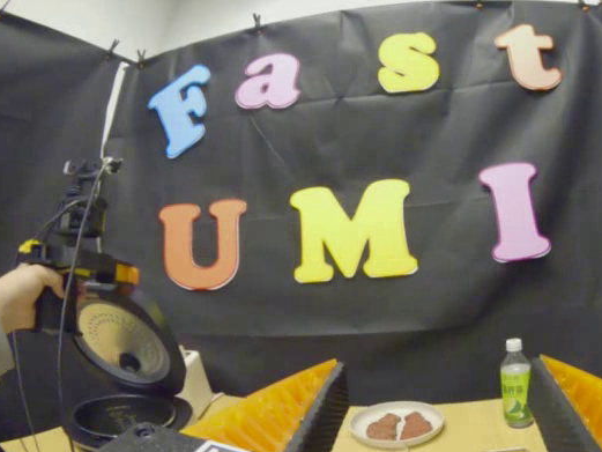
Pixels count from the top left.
Query: Find the real distance, not the image one, between the spot at (445,124) and the spot at (266,275). Roughly is fine.
Result: 757 mm
Query: Find the real distance, not the image one, between the spot at (376,305) and the spot at (586,1). Roughly is fine.
Result: 1570 mm
Query: Find the real distance, not the image one, between the spot at (358,235) and the spot at (193,34). Roughly is fine.
Result: 1479 mm
Query: hey which is further back, the spot at (445,124) or the spot at (193,34)
Result: the spot at (193,34)
